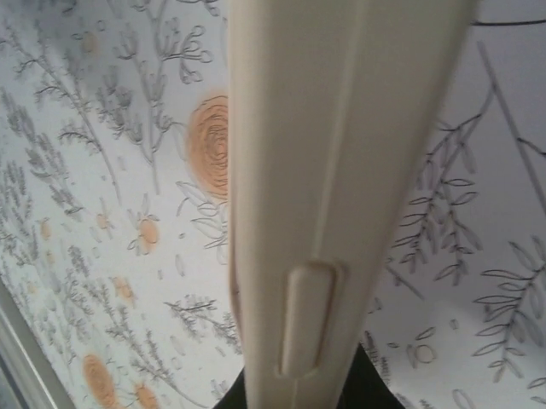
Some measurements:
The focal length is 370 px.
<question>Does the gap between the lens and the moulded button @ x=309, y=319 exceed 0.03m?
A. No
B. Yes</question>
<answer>B. Yes</answer>
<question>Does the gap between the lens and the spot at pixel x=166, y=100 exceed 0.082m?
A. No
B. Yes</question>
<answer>B. Yes</answer>
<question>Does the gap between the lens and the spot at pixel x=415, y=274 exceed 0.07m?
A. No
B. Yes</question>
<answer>B. Yes</answer>
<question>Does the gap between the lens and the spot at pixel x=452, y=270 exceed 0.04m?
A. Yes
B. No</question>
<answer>A. Yes</answer>
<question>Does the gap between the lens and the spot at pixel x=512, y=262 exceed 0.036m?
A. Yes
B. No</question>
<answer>A. Yes</answer>
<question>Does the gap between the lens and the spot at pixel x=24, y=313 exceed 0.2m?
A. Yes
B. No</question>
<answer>A. Yes</answer>
